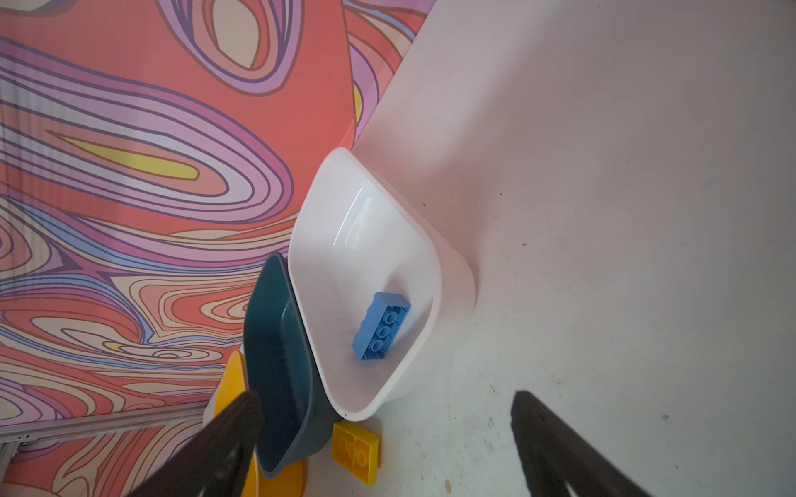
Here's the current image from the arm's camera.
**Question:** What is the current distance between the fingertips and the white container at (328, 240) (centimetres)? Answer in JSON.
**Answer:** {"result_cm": 30.9}

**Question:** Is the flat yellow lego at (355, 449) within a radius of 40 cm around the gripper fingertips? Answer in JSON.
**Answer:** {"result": true}

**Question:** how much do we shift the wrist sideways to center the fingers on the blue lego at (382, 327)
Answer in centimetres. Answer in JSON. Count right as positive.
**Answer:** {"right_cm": 0.3}

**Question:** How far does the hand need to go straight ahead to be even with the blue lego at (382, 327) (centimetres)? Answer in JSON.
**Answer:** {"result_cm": 14.2}

